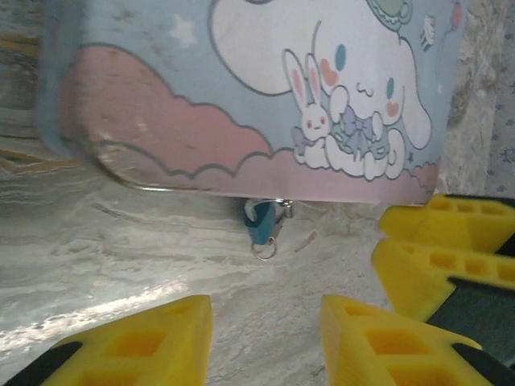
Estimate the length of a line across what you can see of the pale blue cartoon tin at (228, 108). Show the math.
Actual size ≈ 17.5 cm
Endpoints: (36, 108), (449, 108)
Size in the image = 449 - 36 = 413 px
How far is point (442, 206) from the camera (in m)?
0.156
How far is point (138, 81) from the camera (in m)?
0.063
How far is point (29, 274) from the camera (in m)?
0.112
